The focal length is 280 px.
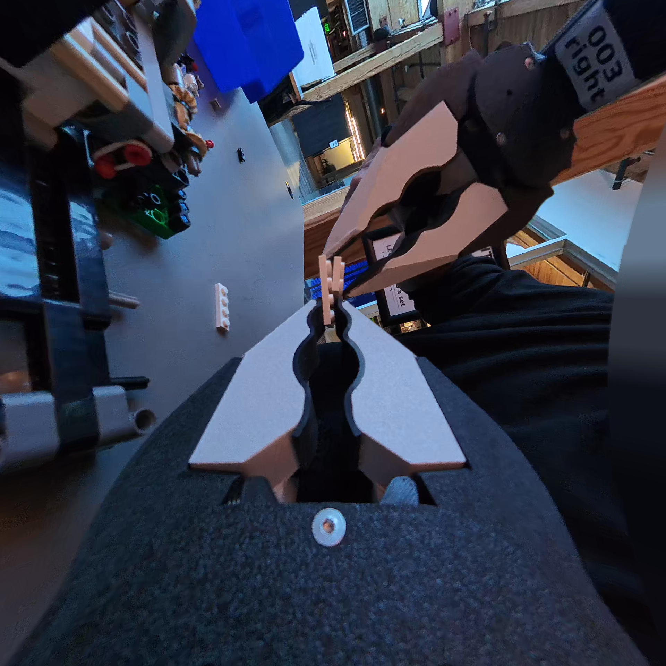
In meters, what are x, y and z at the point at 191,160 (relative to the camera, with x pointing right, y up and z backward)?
(-0.052, 0.064, -0.104)

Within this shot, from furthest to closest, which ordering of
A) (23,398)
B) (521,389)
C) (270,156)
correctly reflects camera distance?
(270,156)
(521,389)
(23,398)

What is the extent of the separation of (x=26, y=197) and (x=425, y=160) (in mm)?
153

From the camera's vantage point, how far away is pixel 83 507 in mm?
79

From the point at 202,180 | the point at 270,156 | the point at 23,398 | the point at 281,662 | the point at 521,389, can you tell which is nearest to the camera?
the point at 281,662

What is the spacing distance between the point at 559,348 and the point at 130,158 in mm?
354

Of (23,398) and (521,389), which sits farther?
(521,389)

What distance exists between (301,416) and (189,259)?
13.4cm

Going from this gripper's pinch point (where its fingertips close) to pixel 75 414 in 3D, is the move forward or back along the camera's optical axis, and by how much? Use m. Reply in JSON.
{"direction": "back", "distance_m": 0.088}

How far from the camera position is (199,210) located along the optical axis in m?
0.194

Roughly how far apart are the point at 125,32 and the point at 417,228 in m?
0.162

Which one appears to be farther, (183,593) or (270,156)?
(270,156)

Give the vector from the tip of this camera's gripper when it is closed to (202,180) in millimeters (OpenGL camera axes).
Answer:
(-98, 99, -56)

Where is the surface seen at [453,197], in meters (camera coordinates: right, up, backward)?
(0.065, 0.074, -0.151)

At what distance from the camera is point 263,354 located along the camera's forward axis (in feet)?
0.322

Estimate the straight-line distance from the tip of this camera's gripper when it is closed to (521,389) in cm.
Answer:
22.9

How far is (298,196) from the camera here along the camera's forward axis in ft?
2.026

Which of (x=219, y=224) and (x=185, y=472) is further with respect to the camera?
(x=219, y=224)

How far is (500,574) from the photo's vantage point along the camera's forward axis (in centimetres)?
4.4

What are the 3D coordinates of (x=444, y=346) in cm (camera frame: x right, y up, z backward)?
(13.0, -1.5, -32.6)

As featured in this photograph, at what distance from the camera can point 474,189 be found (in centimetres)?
14.9

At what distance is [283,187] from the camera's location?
496 millimetres

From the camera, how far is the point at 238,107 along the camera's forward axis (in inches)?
14.73

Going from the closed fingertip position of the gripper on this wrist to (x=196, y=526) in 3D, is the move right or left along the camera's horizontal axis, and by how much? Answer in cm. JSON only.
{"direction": "left", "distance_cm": 2.4}

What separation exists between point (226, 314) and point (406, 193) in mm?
141

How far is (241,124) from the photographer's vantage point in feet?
1.175

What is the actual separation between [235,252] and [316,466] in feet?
0.625
